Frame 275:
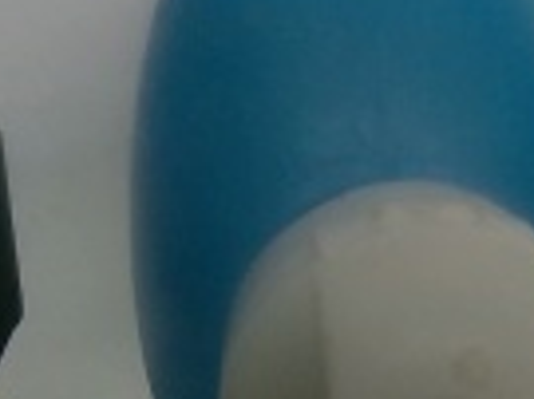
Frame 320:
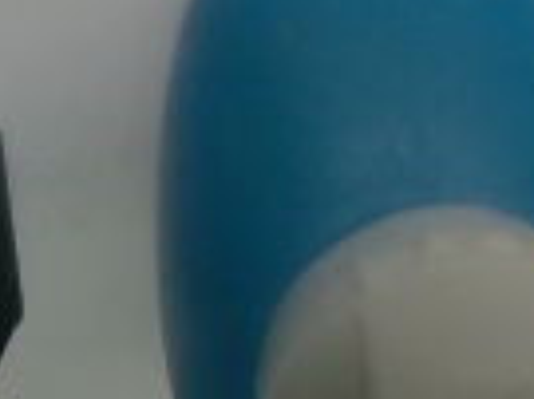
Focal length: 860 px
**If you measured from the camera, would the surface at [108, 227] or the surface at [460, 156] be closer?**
surface at [460, 156]

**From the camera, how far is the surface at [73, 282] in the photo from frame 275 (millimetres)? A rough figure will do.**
261

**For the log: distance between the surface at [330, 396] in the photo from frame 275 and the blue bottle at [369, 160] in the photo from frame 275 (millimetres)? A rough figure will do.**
24

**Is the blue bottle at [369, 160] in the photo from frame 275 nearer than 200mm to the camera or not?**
Yes.

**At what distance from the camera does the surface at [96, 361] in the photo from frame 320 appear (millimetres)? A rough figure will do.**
265

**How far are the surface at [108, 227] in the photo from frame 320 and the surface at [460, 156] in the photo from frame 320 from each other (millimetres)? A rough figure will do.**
187

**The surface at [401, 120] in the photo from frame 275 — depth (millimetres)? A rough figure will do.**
81

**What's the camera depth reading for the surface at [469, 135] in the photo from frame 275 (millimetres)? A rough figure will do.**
83

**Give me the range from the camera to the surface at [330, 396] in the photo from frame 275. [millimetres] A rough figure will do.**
64

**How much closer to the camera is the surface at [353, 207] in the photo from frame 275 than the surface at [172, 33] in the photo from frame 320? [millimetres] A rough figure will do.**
169

